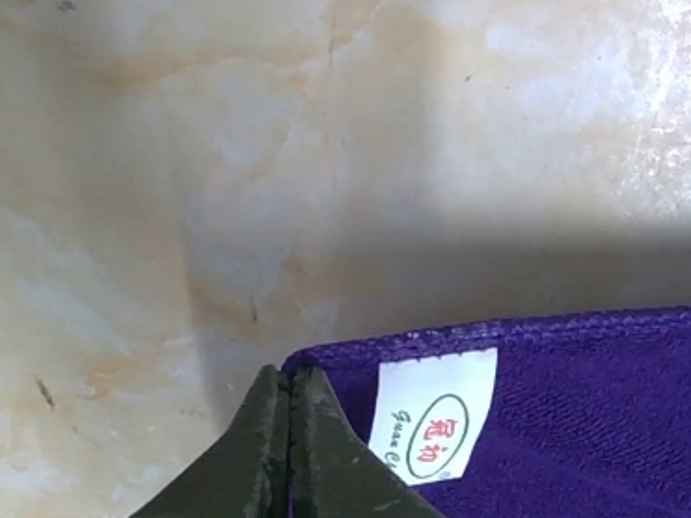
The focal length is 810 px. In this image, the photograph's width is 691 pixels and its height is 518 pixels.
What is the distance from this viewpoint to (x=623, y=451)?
0.204 m

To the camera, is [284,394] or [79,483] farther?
[79,483]

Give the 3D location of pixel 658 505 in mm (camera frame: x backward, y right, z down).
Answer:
(-211, 80, 64)

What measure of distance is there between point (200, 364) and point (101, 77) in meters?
0.070

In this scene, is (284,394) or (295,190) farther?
(295,190)

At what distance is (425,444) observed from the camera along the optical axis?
0.593 ft

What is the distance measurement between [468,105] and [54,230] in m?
0.093

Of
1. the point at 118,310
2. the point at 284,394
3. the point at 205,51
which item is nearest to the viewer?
the point at 284,394

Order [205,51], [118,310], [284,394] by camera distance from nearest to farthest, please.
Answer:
[284,394] → [205,51] → [118,310]

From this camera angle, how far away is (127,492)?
0.670 feet

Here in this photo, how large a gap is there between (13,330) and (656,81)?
5.94 inches

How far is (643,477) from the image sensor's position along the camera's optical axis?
0.207 m

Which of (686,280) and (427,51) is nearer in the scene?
(427,51)

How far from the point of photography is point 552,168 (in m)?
0.174

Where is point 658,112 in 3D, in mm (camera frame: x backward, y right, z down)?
(-171, 64, -30)

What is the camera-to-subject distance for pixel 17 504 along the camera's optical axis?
0.204 m

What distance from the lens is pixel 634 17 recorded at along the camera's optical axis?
6.40 inches

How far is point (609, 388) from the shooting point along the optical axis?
0.196 metres

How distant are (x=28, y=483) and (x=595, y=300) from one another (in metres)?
0.148

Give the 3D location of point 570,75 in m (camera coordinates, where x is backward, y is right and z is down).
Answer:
(-0.166, 0.045, -0.037)

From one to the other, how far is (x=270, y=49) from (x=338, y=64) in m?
0.014

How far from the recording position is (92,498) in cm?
20.4
